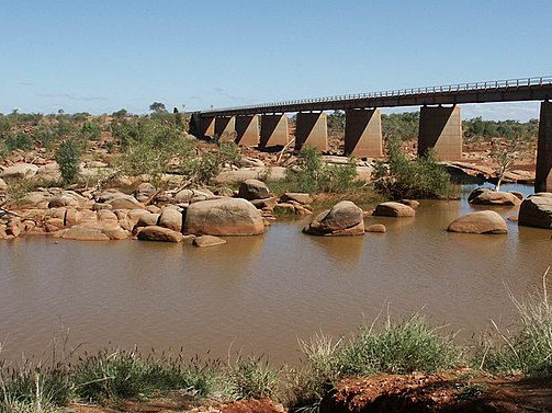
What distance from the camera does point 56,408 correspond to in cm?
497

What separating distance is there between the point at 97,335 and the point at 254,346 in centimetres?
279

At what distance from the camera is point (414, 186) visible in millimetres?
30710

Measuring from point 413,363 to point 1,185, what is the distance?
30551 mm

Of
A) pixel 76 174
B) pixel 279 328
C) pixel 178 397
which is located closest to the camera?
pixel 178 397

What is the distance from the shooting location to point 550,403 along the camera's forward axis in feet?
15.5

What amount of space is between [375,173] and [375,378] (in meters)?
25.9

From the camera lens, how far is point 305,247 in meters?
19.4

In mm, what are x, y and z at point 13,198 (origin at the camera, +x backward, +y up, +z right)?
(-23858, 281, -9495)

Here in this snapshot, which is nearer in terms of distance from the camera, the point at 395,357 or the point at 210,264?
the point at 395,357

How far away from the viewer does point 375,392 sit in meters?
5.89

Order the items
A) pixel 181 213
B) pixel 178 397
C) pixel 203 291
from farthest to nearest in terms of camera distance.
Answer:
pixel 181 213, pixel 203 291, pixel 178 397

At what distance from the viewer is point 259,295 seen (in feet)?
45.2

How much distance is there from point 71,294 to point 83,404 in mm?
9039

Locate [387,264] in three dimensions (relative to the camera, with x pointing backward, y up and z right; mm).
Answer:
(-17013, -1566, 3018)

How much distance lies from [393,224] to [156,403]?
19135 millimetres

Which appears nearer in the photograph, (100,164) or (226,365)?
(226,365)

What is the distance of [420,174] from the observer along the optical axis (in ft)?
100

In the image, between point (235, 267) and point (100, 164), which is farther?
point (100, 164)

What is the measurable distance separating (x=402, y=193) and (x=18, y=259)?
1894 centimetres

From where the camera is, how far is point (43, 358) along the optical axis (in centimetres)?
965

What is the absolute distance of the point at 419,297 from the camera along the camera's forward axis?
13.5 meters

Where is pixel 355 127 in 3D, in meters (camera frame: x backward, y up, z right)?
(-47.32, 5.90, 5.92)
